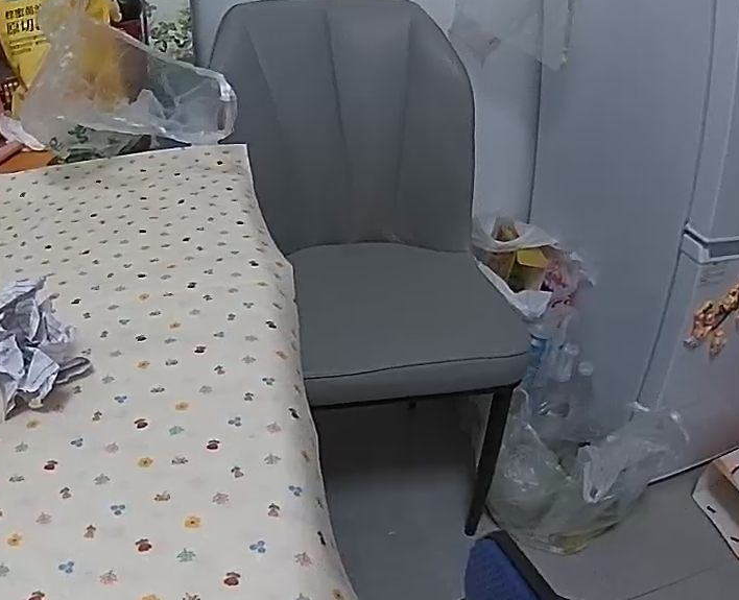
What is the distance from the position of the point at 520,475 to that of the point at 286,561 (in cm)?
91.3

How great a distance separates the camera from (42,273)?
48.6 centimetres

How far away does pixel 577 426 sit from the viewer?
1.256 metres

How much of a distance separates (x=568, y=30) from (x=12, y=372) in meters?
1.095

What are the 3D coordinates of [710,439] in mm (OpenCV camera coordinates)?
(766, 276, 1243)

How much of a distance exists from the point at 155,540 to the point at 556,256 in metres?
1.208

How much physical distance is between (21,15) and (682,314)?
46.55 inches

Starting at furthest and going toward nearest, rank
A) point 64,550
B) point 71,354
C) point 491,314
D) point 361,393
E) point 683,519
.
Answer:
point 683,519 → point 491,314 → point 361,393 → point 71,354 → point 64,550

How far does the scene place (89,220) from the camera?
0.575 metres

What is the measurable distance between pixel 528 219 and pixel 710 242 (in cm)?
56.9

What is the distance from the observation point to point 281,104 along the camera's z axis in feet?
3.584

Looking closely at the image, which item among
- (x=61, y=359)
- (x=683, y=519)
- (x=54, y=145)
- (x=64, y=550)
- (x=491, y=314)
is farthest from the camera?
(x=683, y=519)

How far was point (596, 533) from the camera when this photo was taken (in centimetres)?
114.2

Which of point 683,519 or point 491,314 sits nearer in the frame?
point 491,314

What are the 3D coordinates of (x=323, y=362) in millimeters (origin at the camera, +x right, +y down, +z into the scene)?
(-65, 87, 894)

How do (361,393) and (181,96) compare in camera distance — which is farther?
(361,393)

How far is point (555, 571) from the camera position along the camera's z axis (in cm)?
109.7

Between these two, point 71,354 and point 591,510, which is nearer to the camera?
point 71,354

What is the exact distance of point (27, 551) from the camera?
0.252 meters

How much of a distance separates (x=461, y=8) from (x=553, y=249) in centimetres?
53.2

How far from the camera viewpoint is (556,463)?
109.7 centimetres

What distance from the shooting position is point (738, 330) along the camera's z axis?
1097 millimetres

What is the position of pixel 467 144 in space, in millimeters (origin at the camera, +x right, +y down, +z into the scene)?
(181, -274, 1114)
